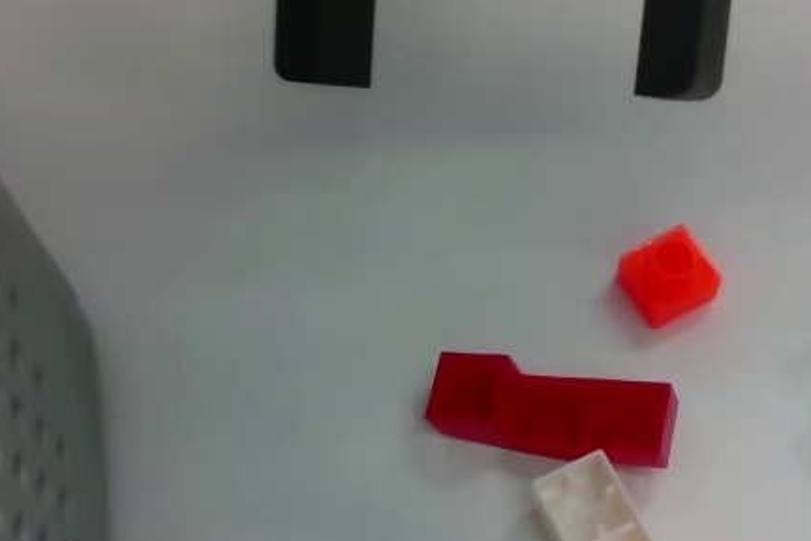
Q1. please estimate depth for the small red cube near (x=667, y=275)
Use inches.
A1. The camera is 9.5 in from the small red cube near (x=667, y=275).

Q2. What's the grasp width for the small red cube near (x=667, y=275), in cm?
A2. I'd estimate 1.8 cm.

